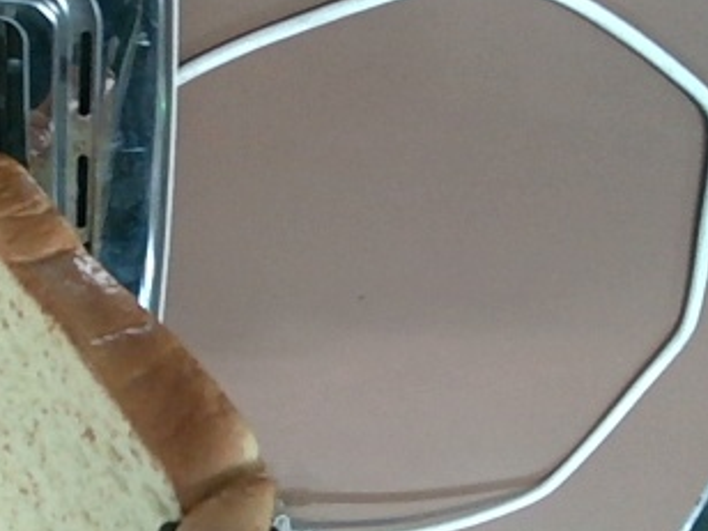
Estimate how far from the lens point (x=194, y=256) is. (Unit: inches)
About 17.8 inches.

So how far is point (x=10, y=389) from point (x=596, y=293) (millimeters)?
About 402 millimeters.

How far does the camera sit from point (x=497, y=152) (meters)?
About 0.452 meters.

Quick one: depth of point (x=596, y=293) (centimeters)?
About 51.8 centimeters.

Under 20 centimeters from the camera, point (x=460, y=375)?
No.

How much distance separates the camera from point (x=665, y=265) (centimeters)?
About 51.7 centimeters.

